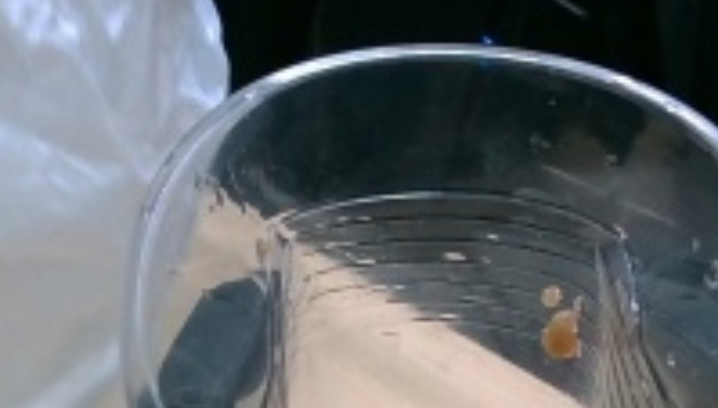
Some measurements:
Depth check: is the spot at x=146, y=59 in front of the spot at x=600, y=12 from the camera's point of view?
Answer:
yes
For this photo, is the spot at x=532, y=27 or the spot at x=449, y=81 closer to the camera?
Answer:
In this photo, of the spot at x=532, y=27 and the spot at x=449, y=81, the one closer to the camera is the spot at x=449, y=81.
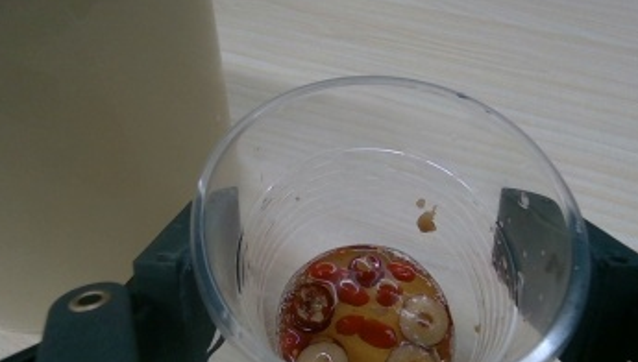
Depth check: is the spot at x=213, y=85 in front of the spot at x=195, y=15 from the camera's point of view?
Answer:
no
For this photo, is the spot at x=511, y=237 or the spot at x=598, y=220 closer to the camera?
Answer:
In this photo, of the spot at x=511, y=237 and the spot at x=598, y=220, the one closer to the camera is the spot at x=511, y=237.
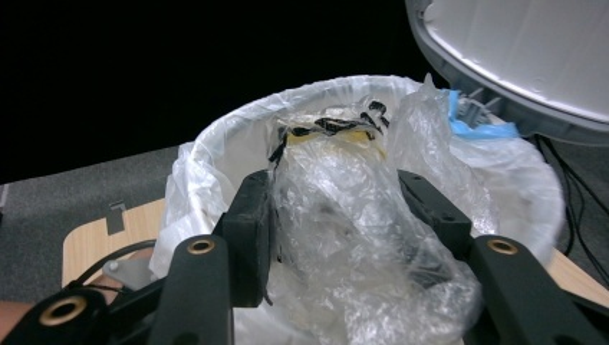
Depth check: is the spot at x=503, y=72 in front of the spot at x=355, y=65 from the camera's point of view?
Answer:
yes
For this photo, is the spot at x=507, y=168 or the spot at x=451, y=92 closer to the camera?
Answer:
In this photo, of the spot at x=507, y=168 and the spot at x=451, y=92, the one closer to the camera is the spot at x=507, y=168.
